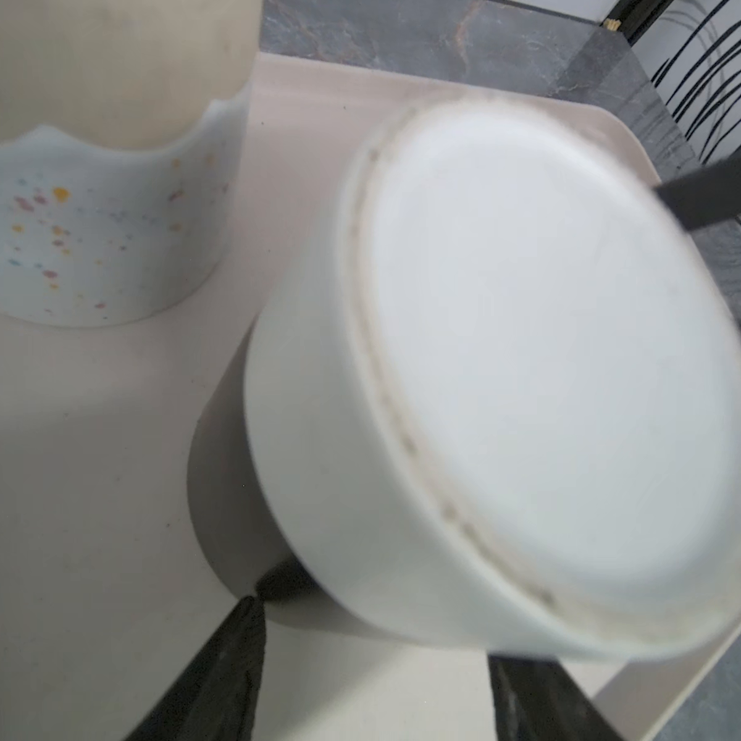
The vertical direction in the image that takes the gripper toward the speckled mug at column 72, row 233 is up.
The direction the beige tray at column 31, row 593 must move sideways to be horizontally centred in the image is right.
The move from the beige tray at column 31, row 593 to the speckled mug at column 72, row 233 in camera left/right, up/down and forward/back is 1.8cm to the right, 7.6cm up and 1.1cm back.
